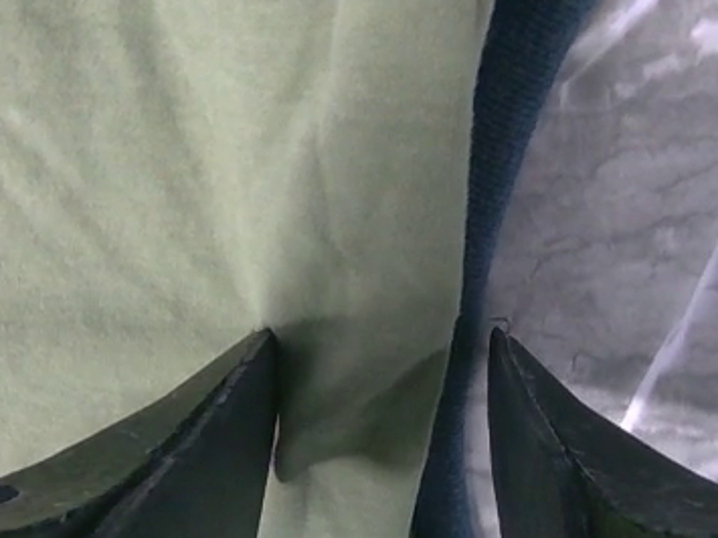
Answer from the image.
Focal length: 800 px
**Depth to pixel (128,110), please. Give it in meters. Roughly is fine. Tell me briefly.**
Roughly 0.16 meters.

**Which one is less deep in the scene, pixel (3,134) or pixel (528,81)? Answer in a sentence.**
Pixel (528,81) is nearer the lens.

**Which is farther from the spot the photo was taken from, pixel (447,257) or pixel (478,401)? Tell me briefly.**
pixel (478,401)

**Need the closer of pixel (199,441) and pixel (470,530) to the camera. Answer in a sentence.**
That's pixel (199,441).

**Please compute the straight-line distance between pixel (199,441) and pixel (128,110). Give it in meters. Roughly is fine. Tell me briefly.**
~0.09 meters

